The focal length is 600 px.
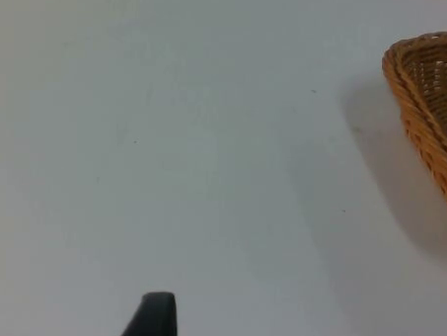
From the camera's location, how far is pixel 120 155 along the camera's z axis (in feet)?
1.741

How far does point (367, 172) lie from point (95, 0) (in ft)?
1.223

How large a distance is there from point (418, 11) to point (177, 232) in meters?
0.370

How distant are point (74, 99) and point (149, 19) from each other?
141mm

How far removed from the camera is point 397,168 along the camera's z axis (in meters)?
0.515

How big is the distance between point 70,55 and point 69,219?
212mm

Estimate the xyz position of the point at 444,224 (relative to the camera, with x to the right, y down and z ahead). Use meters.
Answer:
(0.169, 0.043, 0.478)

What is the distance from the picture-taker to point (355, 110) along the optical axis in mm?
561

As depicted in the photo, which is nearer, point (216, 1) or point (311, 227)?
point (311, 227)

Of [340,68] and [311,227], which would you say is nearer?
[311,227]

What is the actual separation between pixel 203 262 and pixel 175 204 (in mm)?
61

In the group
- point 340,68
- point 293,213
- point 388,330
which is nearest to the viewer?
point 388,330

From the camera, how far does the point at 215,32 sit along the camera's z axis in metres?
0.642

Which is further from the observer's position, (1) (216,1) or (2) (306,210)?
(1) (216,1)

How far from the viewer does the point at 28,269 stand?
0.457m

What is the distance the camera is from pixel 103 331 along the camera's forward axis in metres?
0.424

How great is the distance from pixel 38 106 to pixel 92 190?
0.124 meters

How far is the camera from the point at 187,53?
62.1cm

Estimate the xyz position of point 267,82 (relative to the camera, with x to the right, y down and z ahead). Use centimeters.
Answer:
(4.3, -8.3, 58.9)

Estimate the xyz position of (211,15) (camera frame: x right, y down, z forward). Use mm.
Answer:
(-13, -167, 661)

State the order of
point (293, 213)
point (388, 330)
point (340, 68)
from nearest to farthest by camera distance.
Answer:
point (388, 330)
point (293, 213)
point (340, 68)

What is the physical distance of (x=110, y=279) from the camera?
0.451 meters

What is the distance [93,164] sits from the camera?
52.4 cm
